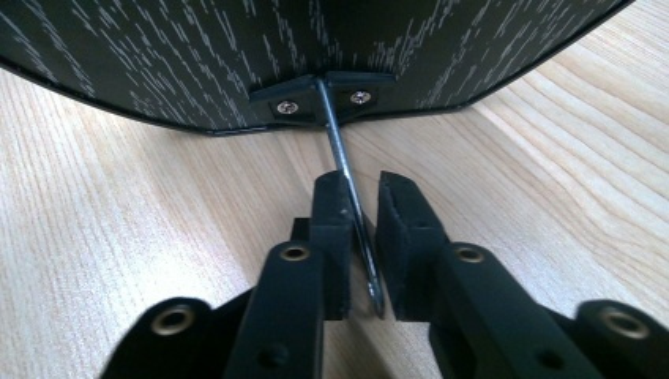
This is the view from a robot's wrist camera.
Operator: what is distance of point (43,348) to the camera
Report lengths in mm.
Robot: 96
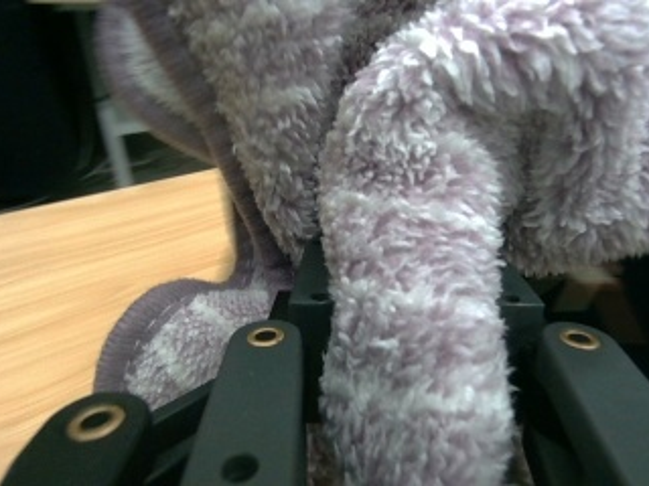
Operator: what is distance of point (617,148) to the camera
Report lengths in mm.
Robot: 73
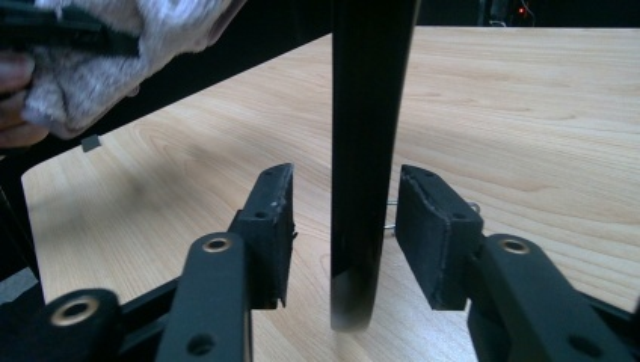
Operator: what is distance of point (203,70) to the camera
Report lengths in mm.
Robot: 1143
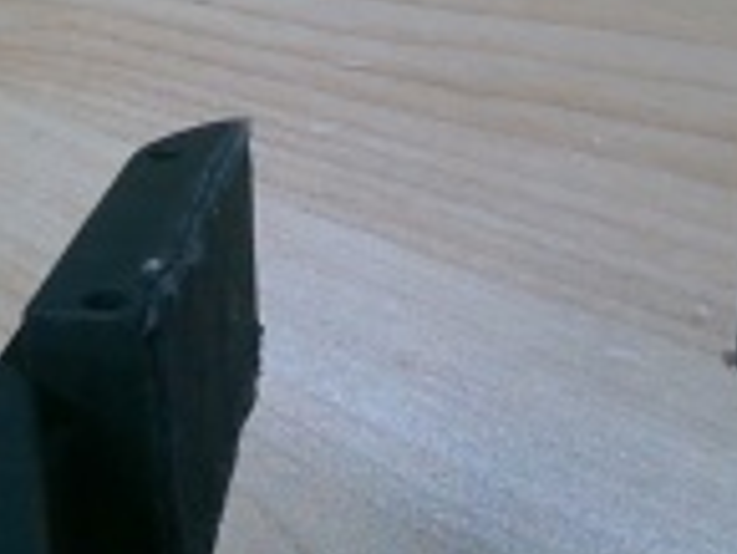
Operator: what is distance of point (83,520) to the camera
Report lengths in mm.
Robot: 79
